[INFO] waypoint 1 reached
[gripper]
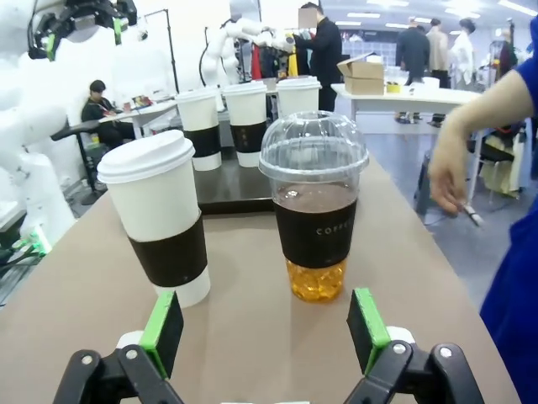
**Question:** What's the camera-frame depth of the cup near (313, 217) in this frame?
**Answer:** Maybe 23.8cm.

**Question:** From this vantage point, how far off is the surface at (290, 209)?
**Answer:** It's about 24.3cm away.

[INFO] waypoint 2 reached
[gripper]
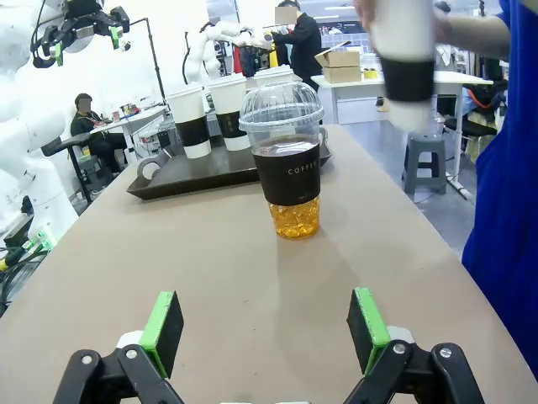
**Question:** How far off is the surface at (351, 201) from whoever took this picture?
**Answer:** The surface at (351, 201) sits about 42.2cm away.

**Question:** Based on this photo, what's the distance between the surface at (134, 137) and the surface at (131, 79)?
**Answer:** Just about 47.9cm.

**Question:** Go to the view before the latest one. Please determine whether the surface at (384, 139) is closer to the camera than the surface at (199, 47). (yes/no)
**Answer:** No.

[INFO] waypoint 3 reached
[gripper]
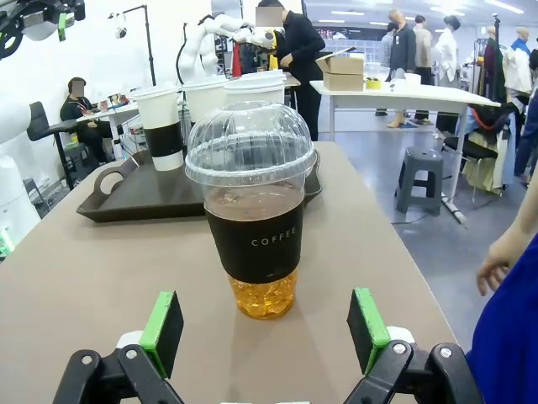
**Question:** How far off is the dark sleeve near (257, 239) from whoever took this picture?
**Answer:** About 20.7cm.

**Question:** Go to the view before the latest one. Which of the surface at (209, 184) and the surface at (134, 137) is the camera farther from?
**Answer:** Looks like the surface at (134, 137).

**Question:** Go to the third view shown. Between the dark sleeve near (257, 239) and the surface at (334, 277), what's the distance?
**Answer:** Roughly 13.2cm in a straight line.

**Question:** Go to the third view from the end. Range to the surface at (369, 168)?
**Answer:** About 58.9cm.

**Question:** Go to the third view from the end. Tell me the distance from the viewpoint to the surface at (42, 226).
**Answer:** It's 61.4cm away.

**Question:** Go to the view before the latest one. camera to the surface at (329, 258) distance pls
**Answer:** Its depth is about 32.3cm.

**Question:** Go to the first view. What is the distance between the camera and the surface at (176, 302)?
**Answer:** I'd say 12.8cm.

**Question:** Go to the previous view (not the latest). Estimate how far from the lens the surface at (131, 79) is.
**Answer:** Roughly 214.5cm from the viewpoint.

